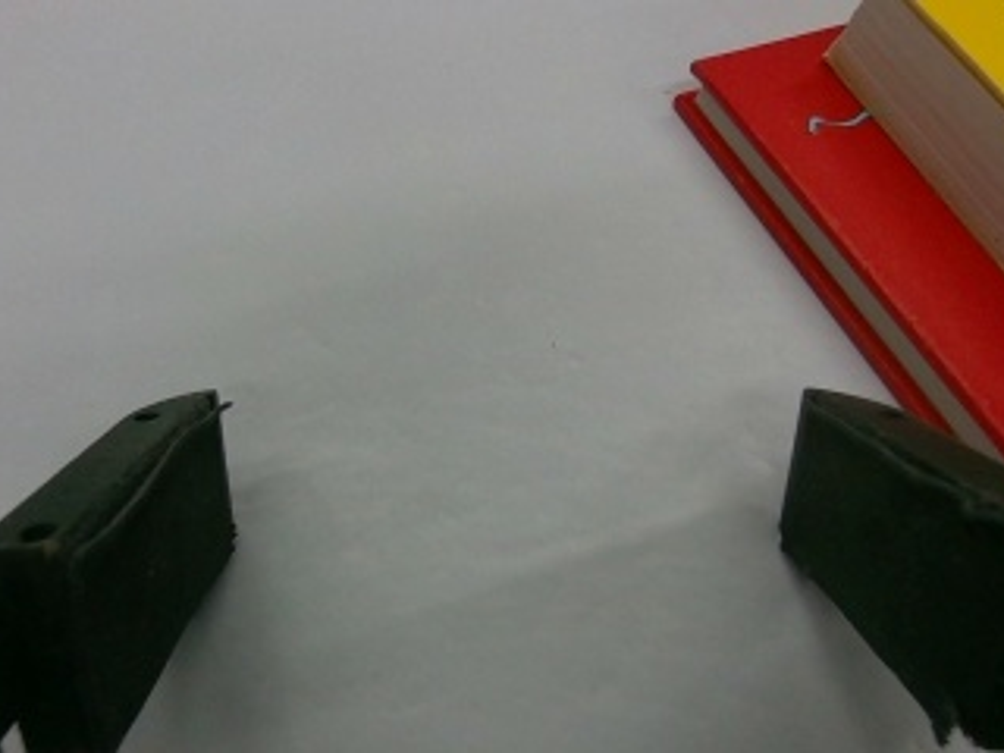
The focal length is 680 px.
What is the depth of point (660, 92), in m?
0.14
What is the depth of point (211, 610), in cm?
9.5
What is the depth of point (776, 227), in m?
0.12
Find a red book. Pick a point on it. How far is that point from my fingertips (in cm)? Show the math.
Where the fingertips would meet: pixel (517, 415), depth ≈ 11.2 cm
Red book: pixel (964, 352), depth ≈ 10.1 cm
Forward = object depth − fingertip depth = 10.1 − 11.2 = -1.1 cm
Right of the fingertips ≈ 6.6 cm
Down from the fingertips ≈ -1.0 cm
Distance = √(forward² + right² + down²) = √((-1.1)² + 6.6² + (-1.0)²) = 6.8 cm
